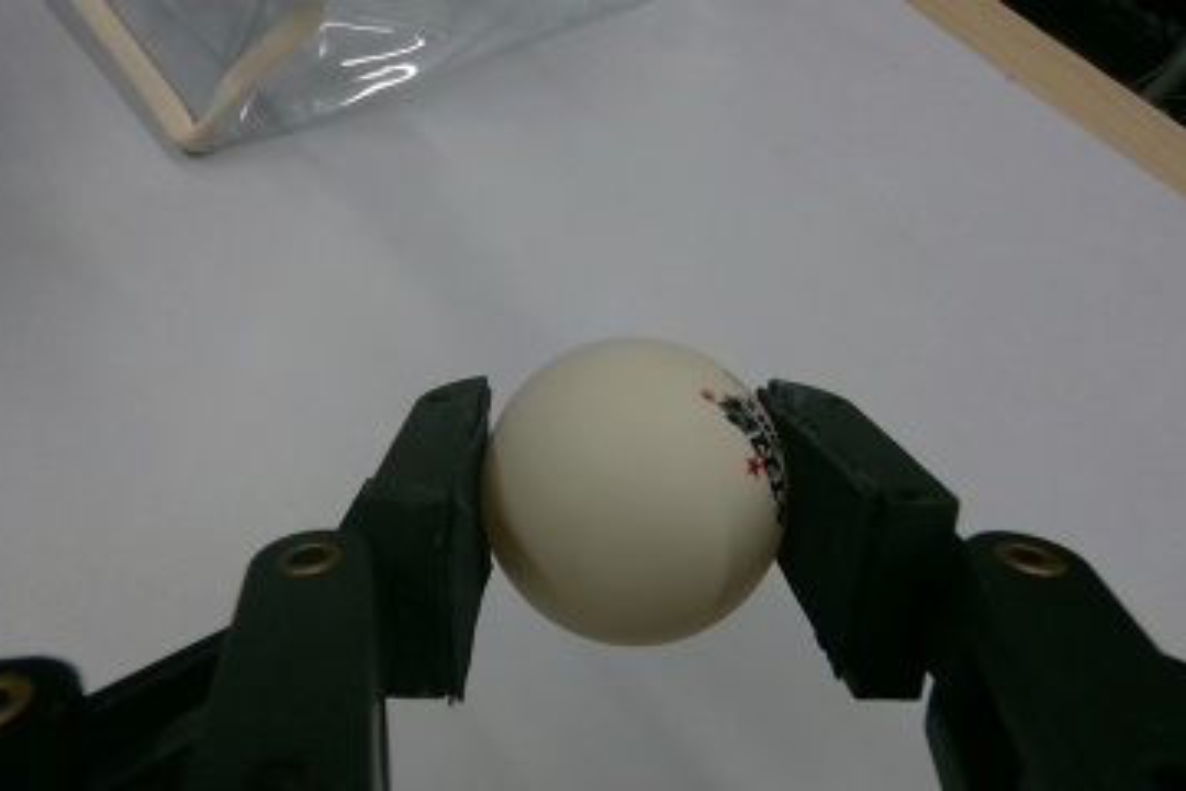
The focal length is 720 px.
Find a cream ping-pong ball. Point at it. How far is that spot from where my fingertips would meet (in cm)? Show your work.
Where the fingertips would meet: at (625, 436), depth ≈ 11.2 cm
Cream ping-pong ball: at (630, 492), depth ≈ 7.5 cm
Ahead = object depth − fingertip depth = 7.5 − 11.2 = -3.7 cm
Right of the fingertips ≈ -0.2 cm
Down from the fingertips ≈ 0.4 cm
Total distance = √(ahead² + right² + down²) = √((-3.7)² + (-0.2)² + 0.4²) = 3.7 cm
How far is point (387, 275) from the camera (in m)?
0.235
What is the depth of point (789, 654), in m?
0.192
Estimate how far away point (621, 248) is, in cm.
25.4
